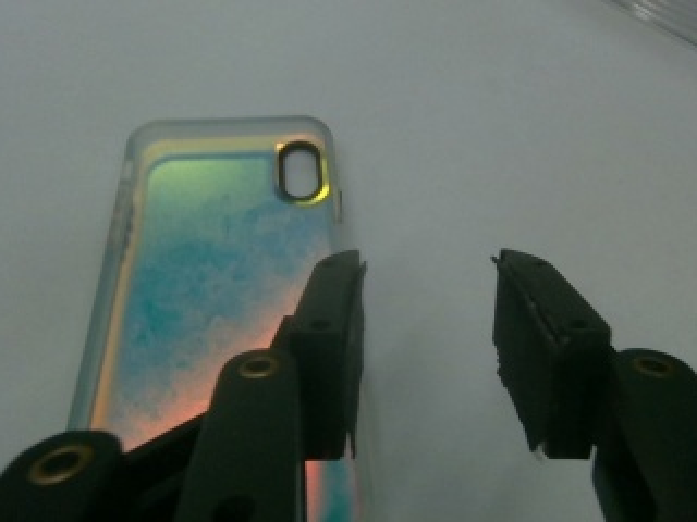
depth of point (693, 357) 15.2 cm
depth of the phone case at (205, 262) 16.3 cm
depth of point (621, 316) 15.9 cm
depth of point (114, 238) 16.8 cm
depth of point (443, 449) 13.4 cm
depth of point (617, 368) 6.6 cm
